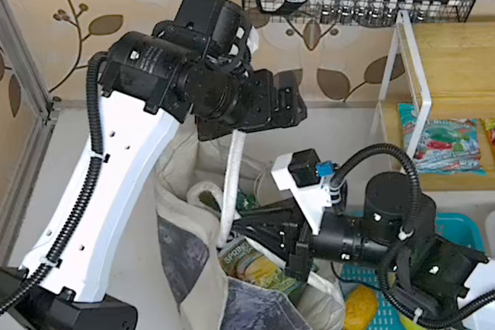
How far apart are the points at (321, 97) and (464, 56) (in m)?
0.457
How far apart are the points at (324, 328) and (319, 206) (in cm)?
16.7
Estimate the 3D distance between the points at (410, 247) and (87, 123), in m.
0.851
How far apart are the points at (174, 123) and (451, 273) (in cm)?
32.2
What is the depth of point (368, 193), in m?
0.575
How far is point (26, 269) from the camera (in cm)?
47.4
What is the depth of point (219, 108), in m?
0.605
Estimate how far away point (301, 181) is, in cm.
59.6
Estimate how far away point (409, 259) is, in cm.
57.7
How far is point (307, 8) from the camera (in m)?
0.880
